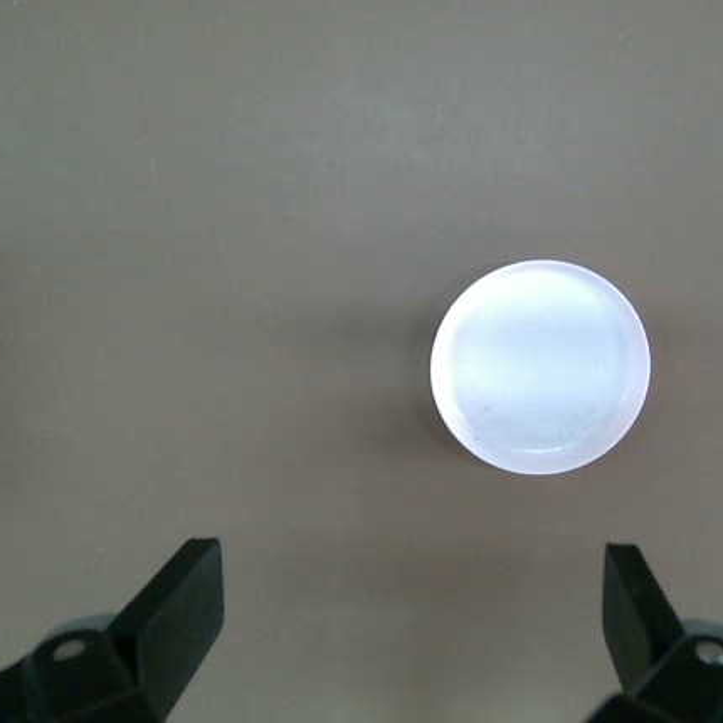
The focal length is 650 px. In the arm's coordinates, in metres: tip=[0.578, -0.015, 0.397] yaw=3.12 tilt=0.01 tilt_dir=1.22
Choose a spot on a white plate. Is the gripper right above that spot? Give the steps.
White plate: pixel (540, 367)
Spot straight below the gripper: (446, 334)
Offset right in the image ~ 0.082 m
Offset up in the image ~ -0.033 m
Image right, in the arm's axes = (cos(yaw), sin(yaw)) = (cos(3.12), sin(3.12)) = (-1.000, 0.022)
Image up, in the arm's axes = (-sin(yaw), cos(yaw)) = (-0.022, -1.000)
Move = offset right * image right + offset up * image up = 0.082 * (-1.000, 0.022) + (-0.033) * (-0.022, -1.000) = (-0.081, 0.035) m
New position = tip + move = (0.578, -0.015) + (-0.081, 0.035) = (0.497, 0.020) m
Length of the move = sqrt((-0.081)**2 + 0.035**2) = 0.088 m
Lined up (within 0.02 m)? 0.088 >= 0.02, so no
